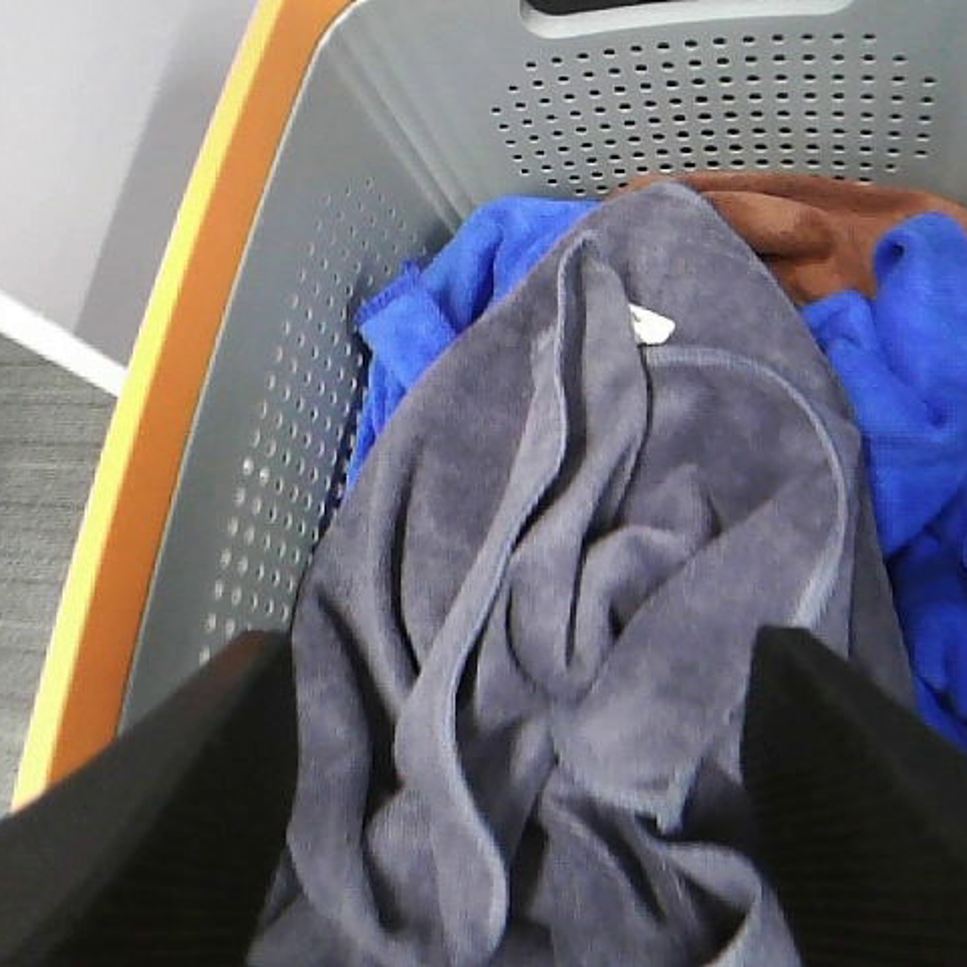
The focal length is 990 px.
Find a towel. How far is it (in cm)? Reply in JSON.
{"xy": [683, 444], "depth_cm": 32.0}
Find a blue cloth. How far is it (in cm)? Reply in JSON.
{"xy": [965, 403], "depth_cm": 31.7}
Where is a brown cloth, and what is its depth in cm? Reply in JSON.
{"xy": [824, 212], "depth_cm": 40.4}
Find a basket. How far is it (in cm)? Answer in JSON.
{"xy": [724, 101], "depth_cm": 38.4}
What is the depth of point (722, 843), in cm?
28.5
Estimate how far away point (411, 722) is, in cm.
28.1
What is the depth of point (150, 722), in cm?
9.3
